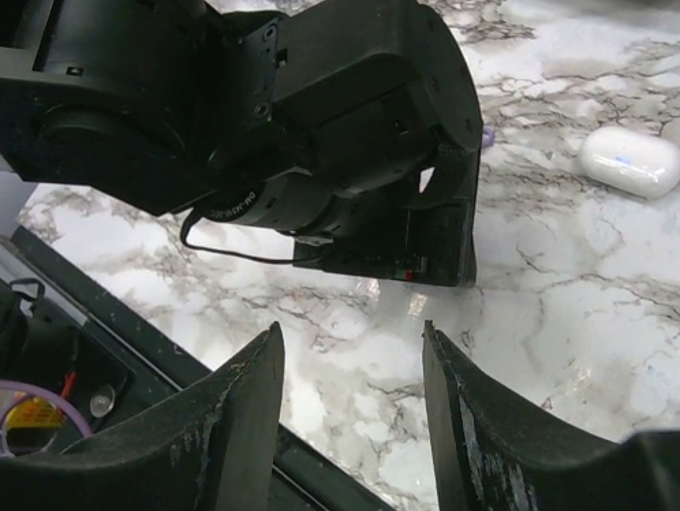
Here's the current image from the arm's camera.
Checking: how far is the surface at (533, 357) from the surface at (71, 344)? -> I get 0.438 m.
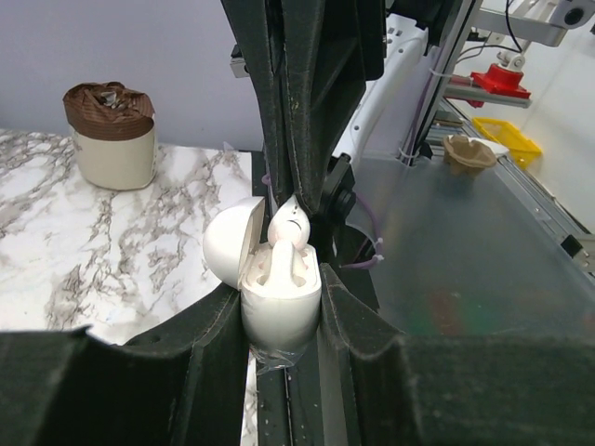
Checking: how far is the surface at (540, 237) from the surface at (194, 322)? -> I get 0.722 m.
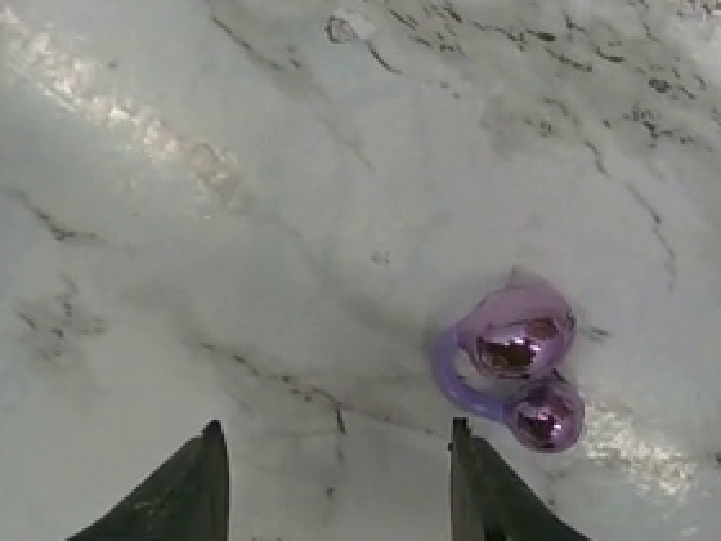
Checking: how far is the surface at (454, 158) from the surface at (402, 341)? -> I get 0.034 m.
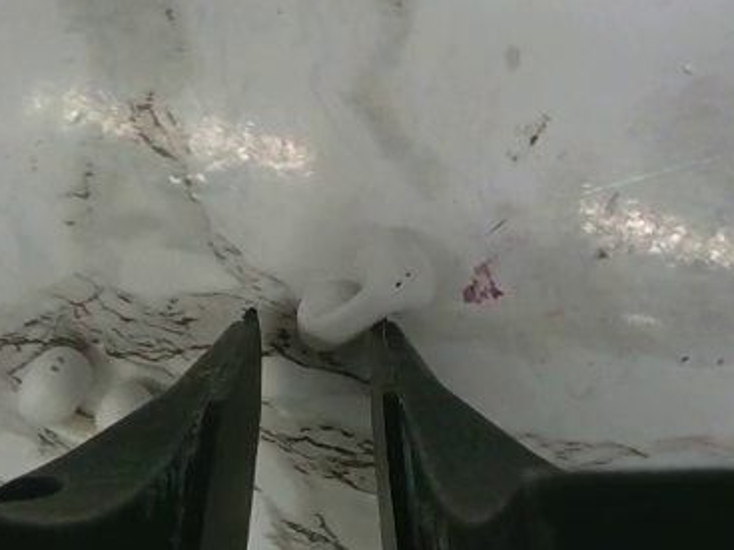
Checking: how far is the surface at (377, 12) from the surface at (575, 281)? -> I get 0.061 m.
